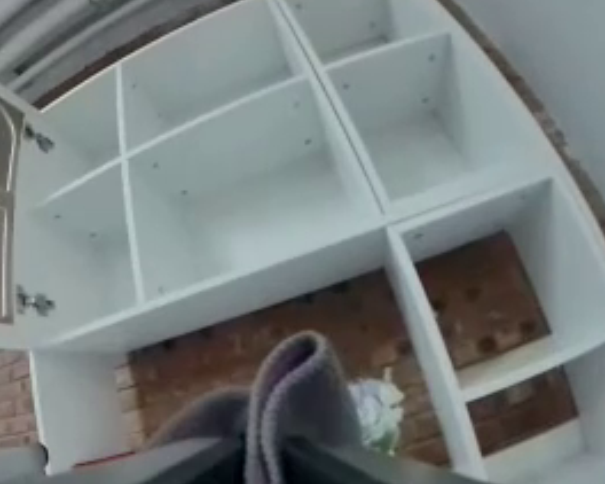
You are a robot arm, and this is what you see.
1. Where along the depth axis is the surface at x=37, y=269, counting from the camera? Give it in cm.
62.0 centimeters.
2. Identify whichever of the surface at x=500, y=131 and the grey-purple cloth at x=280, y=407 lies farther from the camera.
The surface at x=500, y=131.
